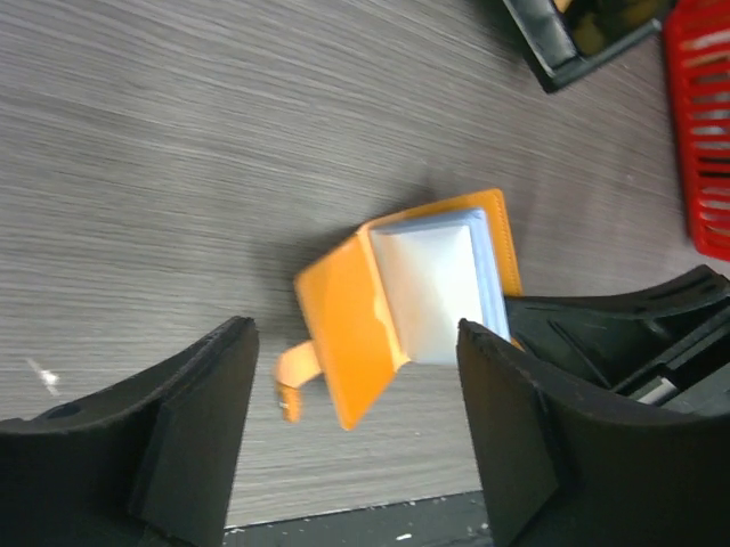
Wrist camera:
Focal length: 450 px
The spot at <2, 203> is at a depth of 20 cm.
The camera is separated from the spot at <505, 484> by 10 cm.
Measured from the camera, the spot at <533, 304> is 27 cm away.
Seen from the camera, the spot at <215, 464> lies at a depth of 10 cm.
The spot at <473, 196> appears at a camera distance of 26 cm.
